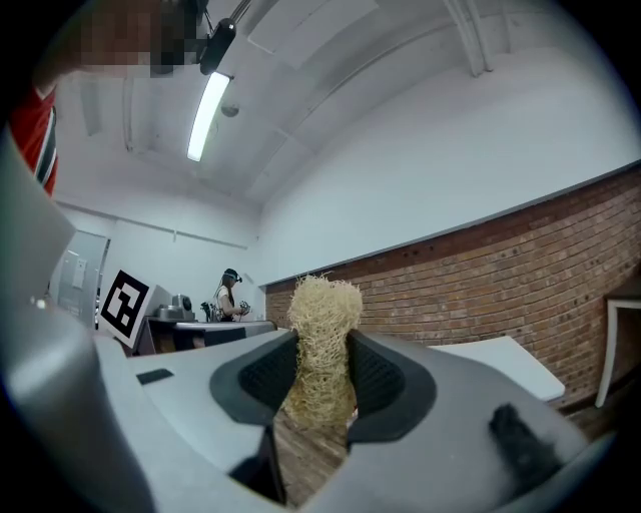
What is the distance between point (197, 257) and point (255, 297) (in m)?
1.18

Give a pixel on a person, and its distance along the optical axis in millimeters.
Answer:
(226, 292), 1776 millimeters

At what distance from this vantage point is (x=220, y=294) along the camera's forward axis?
5.637ft

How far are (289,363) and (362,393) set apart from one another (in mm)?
54

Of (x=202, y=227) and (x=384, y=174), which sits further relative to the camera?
(x=202, y=227)

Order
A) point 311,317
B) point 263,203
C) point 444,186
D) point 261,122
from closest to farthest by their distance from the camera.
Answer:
point 311,317 → point 444,186 → point 261,122 → point 263,203

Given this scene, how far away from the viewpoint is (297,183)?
2185mm

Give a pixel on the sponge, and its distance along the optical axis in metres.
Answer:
(323, 342), 0.096 metres

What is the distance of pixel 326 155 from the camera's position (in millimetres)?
1837

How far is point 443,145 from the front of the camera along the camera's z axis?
2.684 feet

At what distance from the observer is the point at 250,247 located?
2711 millimetres

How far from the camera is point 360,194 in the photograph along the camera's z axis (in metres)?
1.32

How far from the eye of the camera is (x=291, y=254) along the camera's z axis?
1911 mm

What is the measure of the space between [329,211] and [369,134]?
0.99 m

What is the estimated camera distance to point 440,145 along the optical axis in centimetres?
83.6

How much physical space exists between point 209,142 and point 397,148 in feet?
8.35

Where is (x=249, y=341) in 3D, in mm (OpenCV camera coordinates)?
(-41, 48, 74)

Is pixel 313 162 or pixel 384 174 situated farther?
pixel 313 162

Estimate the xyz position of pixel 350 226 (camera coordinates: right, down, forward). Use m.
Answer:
(0.253, -0.265, 1.337)
